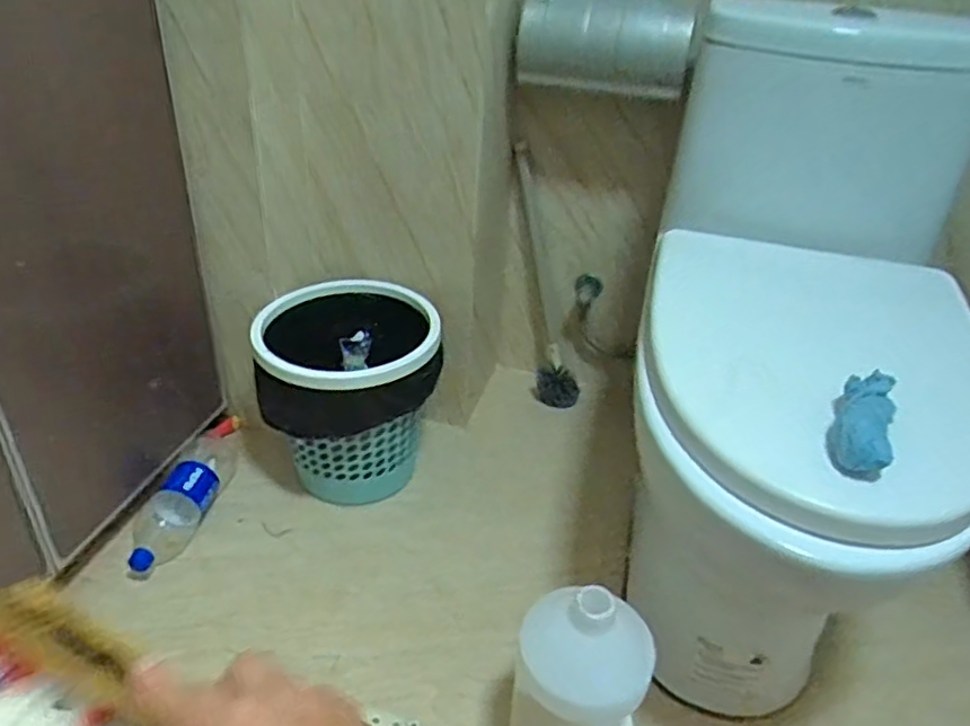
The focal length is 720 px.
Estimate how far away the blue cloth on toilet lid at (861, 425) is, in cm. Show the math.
Endpoints: (876, 369), (871, 481)
True size ≈ 9.8 cm
Apparent size = sqrt((876 - 871)^2 + (481 - 369)^2) = 112 px
Depth = focal length * true size / apparent size = 720 * 9.8 / 112 = 63.0 cm
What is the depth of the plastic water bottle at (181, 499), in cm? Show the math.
Endpoints: (227, 436), (132, 578)
True size ≈ 25.3 cm
Apparent size = sqrt((227 - 132)^2 + (578 - 436)^2) = 171 px
Depth = focal length * true size / apparent size = 720 * 25.3 / 171 = 106.5 cm
